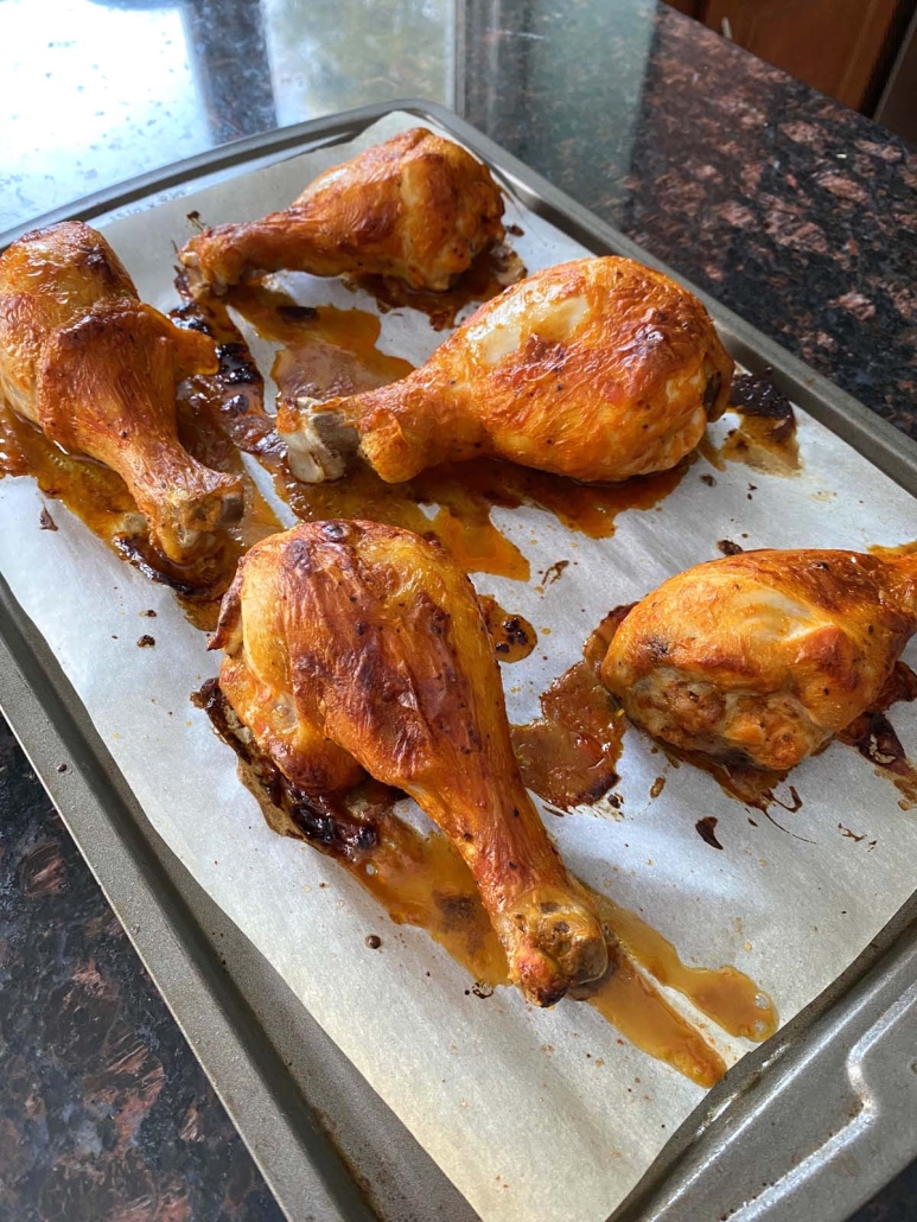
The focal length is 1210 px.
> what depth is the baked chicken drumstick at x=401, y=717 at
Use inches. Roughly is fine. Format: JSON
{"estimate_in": 10}
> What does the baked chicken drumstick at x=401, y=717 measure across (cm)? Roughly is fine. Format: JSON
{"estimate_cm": 5}
